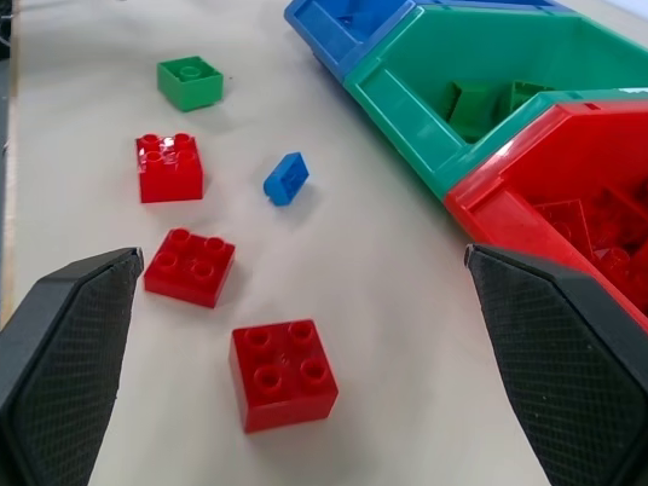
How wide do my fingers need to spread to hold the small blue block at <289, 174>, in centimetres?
About 1.7 centimetres.

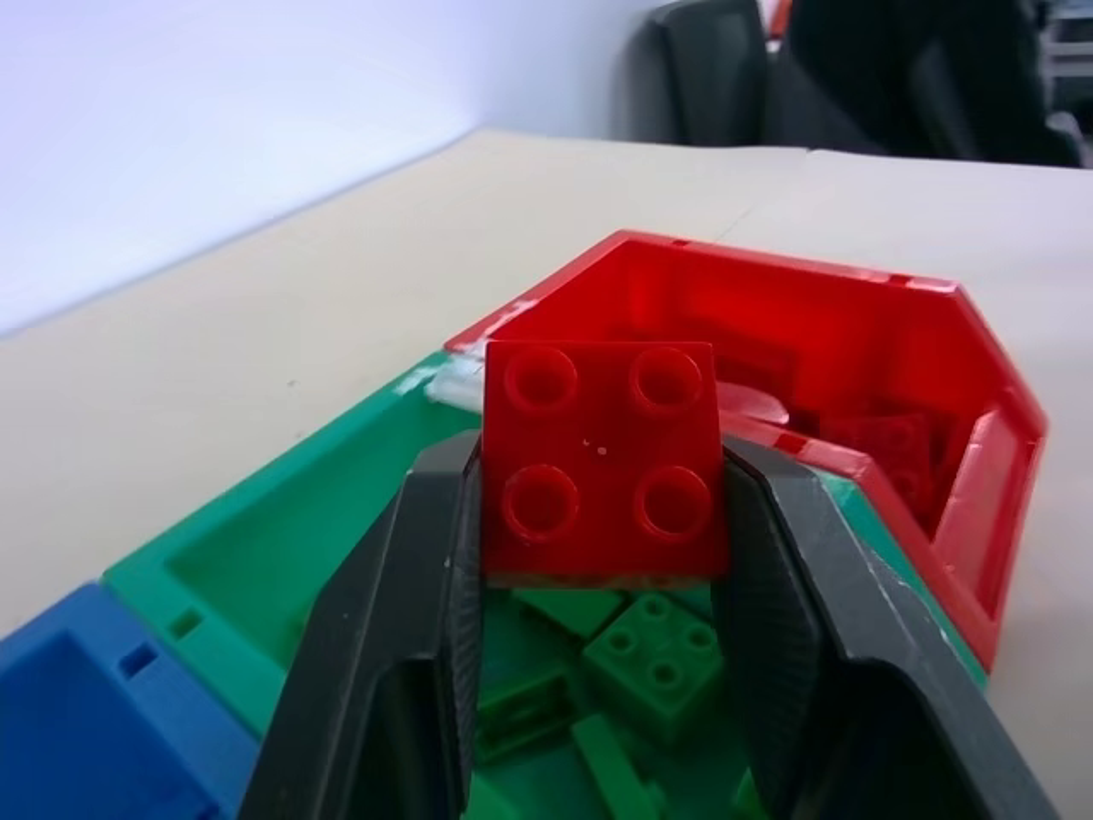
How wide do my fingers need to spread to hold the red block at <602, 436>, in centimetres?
About 3.1 centimetres.

